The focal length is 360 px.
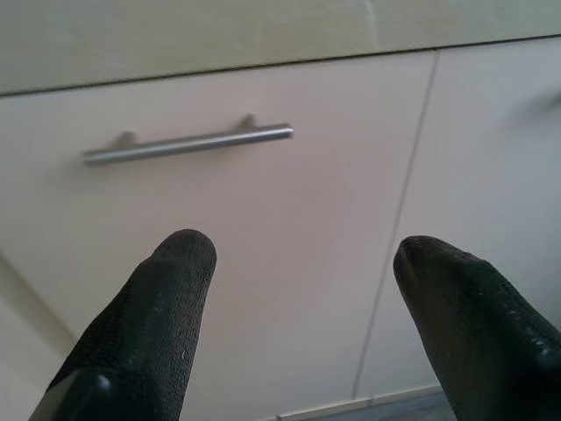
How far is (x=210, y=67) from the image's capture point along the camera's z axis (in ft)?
0.770

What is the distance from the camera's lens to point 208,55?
0.753 feet

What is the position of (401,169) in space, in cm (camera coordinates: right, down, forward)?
(11.8, -4.0, 35.4)

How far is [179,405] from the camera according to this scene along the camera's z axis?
72mm

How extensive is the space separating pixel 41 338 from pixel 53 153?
0.885 ft

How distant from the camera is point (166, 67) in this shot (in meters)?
0.230

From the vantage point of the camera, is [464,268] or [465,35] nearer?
[464,268]

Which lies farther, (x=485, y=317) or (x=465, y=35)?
(x=465, y=35)

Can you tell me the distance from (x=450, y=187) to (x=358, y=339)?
0.325 metres

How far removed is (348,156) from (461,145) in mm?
117

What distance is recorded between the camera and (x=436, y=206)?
403mm

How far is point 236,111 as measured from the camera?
0.266 meters

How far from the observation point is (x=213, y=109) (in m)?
0.261

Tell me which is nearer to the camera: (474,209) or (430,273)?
(430,273)

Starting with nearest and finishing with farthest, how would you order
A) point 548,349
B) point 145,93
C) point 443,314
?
point 548,349 < point 443,314 < point 145,93

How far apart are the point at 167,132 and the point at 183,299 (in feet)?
0.709

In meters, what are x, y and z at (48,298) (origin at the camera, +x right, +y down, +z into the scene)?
(-0.250, 0.095, 0.381)

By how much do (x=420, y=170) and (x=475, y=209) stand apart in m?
0.111

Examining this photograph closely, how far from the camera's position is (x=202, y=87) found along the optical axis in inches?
9.75

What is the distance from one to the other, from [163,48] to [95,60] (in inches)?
1.66

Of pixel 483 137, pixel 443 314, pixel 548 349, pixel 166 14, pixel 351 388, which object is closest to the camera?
pixel 548 349

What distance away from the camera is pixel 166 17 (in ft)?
0.686

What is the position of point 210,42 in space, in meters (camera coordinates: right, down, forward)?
(-0.045, -0.106, 0.224)
